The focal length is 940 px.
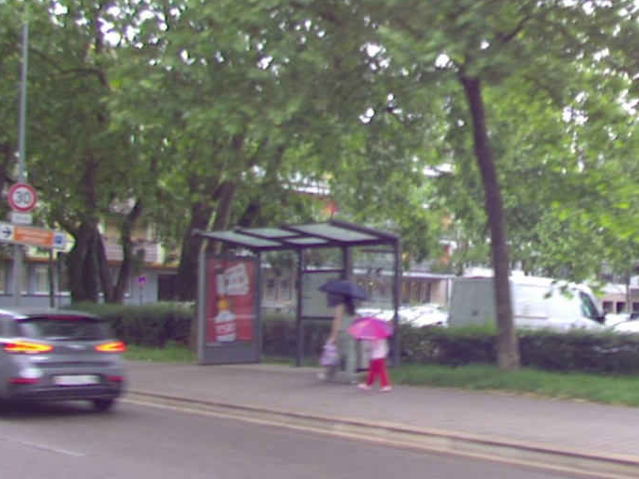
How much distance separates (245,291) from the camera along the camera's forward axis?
2126 cm

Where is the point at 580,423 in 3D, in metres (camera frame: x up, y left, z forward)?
(-2.14, -3.11, 10.88)

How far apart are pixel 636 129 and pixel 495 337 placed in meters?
4.95

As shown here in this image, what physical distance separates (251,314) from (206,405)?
24.1ft

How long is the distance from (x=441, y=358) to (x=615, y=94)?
254 inches

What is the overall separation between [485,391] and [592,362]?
3.30 m

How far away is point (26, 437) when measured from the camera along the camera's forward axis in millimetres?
11247

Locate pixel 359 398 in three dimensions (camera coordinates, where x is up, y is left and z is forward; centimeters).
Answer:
(-231, -62, 1406)

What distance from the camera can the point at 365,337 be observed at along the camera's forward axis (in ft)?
46.9

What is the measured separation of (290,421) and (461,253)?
60087 mm

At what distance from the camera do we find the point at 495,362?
18489 millimetres

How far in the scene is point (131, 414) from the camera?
525 inches

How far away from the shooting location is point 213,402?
46.7 ft

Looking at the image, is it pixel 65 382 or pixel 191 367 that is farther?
pixel 191 367

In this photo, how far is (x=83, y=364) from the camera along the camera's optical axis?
12519mm

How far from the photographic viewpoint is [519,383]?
1452 cm

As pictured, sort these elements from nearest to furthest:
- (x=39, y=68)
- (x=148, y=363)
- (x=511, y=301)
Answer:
(x=148, y=363) < (x=511, y=301) < (x=39, y=68)

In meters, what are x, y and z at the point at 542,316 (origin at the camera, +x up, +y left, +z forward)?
(-1.74, -5.14, 21.22)

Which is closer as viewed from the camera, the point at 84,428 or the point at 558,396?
the point at 84,428

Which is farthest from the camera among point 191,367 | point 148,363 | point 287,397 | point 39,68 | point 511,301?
point 39,68

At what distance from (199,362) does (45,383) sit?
1013 cm

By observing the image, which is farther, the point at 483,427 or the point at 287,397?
the point at 287,397

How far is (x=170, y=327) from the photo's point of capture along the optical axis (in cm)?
2756
